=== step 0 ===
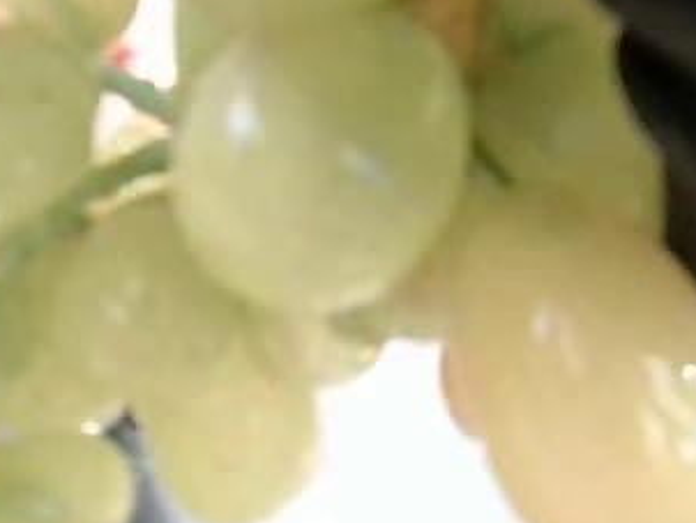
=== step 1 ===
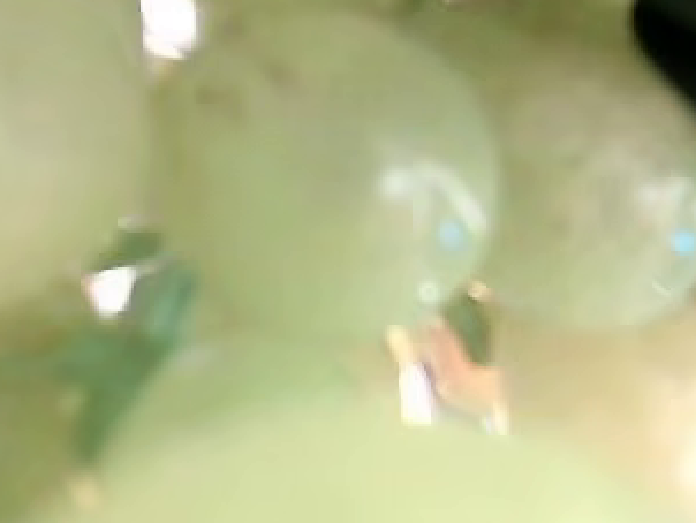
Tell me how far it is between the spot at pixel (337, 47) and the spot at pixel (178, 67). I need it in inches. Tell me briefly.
Roughly 0.8 inches in a straight line.
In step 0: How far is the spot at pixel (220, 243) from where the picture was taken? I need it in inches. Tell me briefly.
Looks like 2.6 inches.
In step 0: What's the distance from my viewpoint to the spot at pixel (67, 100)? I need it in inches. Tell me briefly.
2.4 inches, roughly.
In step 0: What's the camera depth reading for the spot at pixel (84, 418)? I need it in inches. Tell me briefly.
3.2 inches, roughly.
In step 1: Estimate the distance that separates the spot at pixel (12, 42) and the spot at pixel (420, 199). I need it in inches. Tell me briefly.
About 1.9 inches.
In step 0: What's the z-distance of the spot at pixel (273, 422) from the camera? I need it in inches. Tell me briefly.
Looks like 3.5 inches.
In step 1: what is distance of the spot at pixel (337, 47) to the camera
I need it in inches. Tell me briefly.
Somewhere near 3.5 inches.
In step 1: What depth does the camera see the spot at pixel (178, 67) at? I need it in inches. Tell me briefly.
Somewhere near 3.6 inches.
